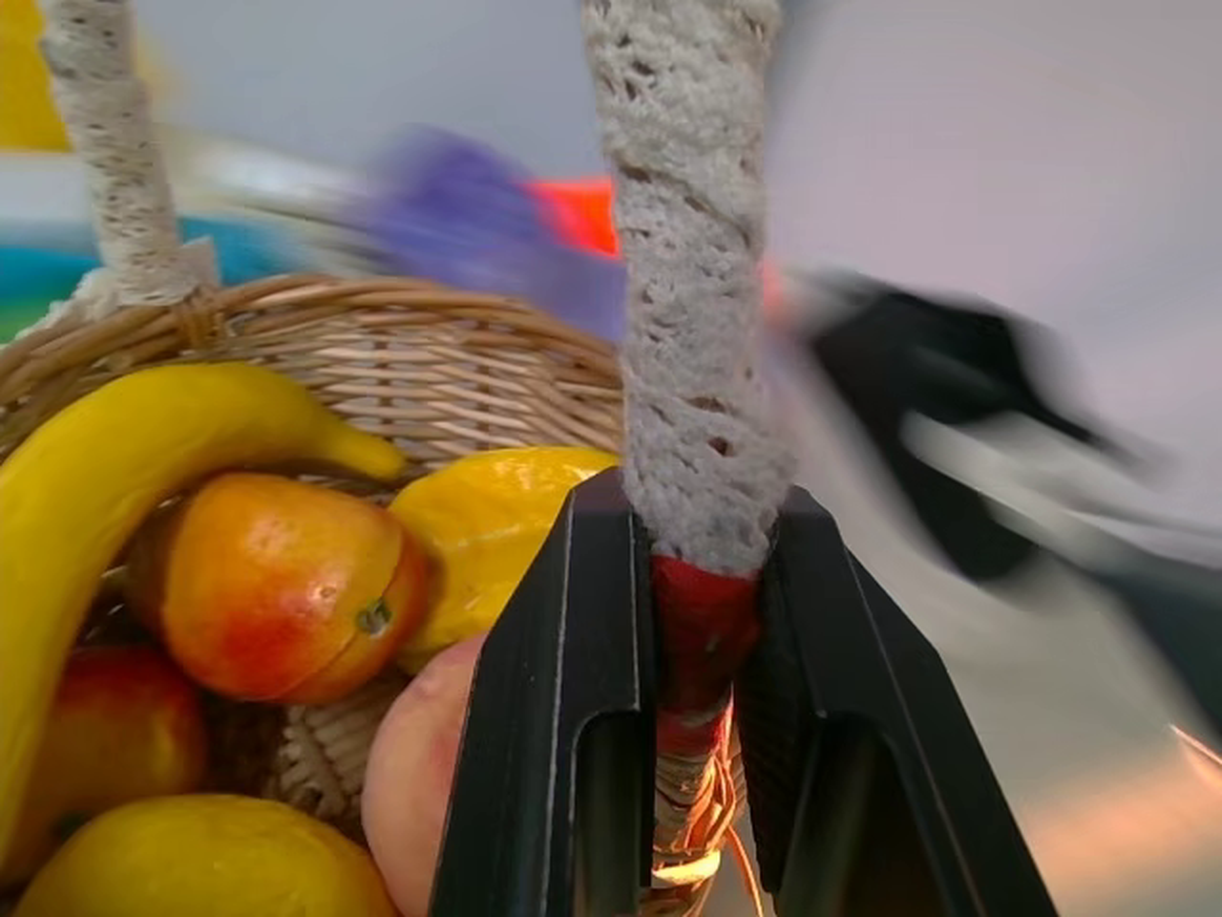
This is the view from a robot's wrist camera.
Which is farther from the spot the photo was taken from, the yellow lemon-like fruit or the red-yellow mango? The yellow lemon-like fruit
8cm wide hole, the red-yellow mango pass or not Yes
So how far away from us is the pink apple in this picture? 15.0cm
